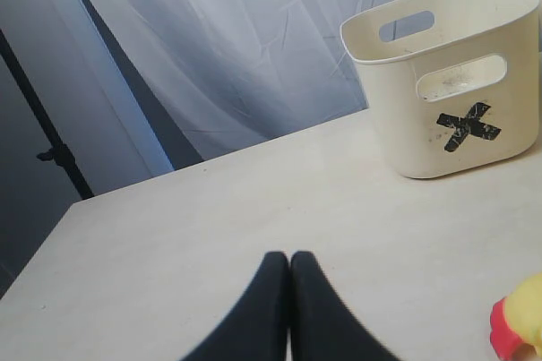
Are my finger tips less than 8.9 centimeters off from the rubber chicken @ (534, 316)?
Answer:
No
